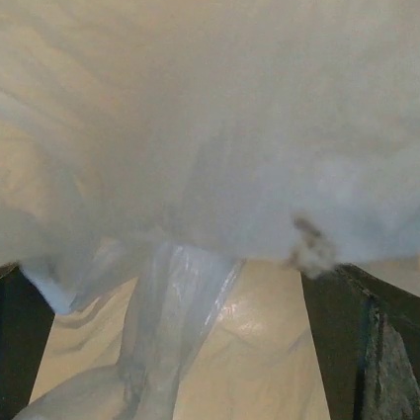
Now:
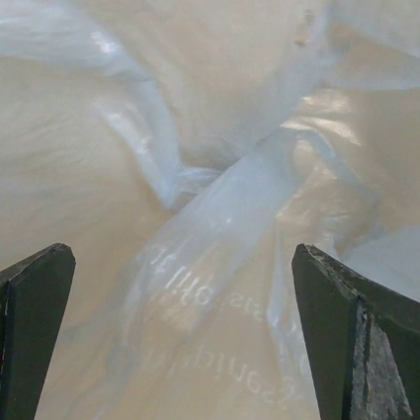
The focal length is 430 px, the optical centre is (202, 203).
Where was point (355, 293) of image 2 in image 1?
on the gripper
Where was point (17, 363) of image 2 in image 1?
on the gripper
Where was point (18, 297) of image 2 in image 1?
on the gripper
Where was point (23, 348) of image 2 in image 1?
on the gripper
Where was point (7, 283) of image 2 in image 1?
on the gripper
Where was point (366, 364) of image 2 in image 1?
on the gripper
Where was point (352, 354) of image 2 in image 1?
on the gripper
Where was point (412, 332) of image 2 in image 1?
on the gripper
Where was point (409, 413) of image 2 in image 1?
on the gripper
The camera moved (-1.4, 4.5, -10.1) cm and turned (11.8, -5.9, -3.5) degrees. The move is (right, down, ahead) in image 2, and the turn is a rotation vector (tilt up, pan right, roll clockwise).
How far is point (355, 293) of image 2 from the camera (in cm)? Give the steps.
In image 1: it moves with the camera, so can't triangulate
Estimated depth ≈ 9.6 cm
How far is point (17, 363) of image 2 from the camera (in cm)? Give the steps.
In image 1: it moves with the camera, so can't triangulate
Estimated depth ≈ 10.4 cm
